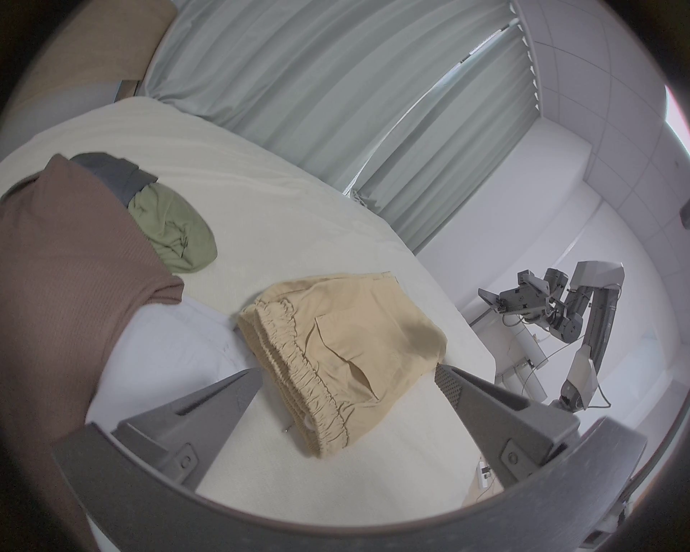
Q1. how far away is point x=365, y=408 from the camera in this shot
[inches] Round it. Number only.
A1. 6

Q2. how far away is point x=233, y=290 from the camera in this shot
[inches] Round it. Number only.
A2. 8

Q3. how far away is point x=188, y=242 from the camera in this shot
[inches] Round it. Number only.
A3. 7

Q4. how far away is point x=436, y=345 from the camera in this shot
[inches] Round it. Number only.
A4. 15

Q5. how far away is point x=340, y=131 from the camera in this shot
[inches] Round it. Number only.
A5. 38

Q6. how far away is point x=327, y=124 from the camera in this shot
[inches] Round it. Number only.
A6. 36

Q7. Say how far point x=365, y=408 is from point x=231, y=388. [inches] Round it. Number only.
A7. 6

